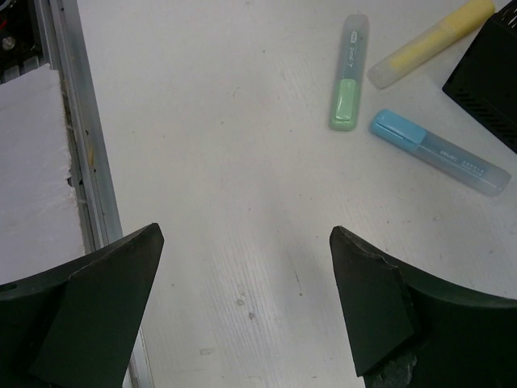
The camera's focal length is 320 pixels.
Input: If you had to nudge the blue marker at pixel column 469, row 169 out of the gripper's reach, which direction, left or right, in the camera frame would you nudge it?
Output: Right.
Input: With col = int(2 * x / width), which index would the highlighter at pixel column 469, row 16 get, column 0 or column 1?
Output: Column 1.
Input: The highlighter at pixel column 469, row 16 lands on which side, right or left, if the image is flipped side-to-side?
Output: Left.
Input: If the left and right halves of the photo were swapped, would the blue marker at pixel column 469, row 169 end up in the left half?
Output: Yes.
